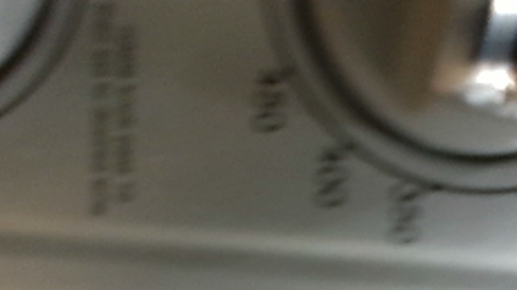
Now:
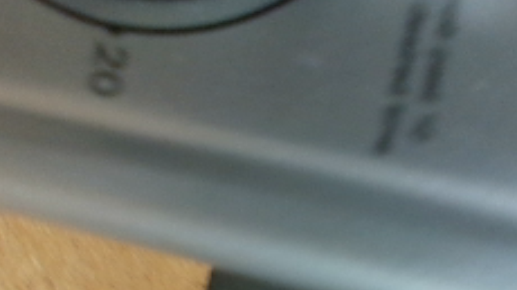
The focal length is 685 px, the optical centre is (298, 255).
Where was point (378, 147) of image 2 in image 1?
[96, 210]
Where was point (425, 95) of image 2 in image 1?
[121, 170]
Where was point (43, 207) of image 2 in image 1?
out of view
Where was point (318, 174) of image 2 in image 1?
[52, 240]
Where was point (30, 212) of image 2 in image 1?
out of view
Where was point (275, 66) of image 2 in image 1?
[6, 163]
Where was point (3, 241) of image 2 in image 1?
out of view
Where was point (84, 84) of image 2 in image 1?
out of view
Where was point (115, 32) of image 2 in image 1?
out of view
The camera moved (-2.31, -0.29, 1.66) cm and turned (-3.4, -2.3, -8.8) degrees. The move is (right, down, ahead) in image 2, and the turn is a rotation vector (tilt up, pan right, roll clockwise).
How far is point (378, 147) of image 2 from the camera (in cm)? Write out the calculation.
Same point in image 1: (96, 210)
Lens distortion: small
Corrected for the turn = (96, 210) rotated by (3.4, 2.3, 8.8) degrees = (136, 142)
Disparity in x = 136 - 378 = -242 px
Pixels from centre = 136 - 298 = -162 px
Depth = (focal length * move right - pixels from centre * move ahead) / disparity = (685 * (-2.31) - (-162) * 1.66) / (-242) = (-1582.35 - (-268.92)) / (-242) = -1313.43 / (-242) = 5.4 cm
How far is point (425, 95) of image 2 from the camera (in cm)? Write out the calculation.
Same point in image 1: (121, 170)
Lens distortion: small
Corrected for the turn = (121, 170) rotated by (3.4, 2.3, 8.8) degrees = (166, 105)
Disparity in x = 166 - 425 = -259 px
Pixels from centre = 166 - 298 = -132 px
Depth = (focal length * move right - pixels from centre * move ahead) / disparity = (685 * (-2.31) - (-132) * 1.66) / (-259) = (-1582.35 - (-219.12)) / (-259) = -1363.23 / (-259) = 5.3 cm
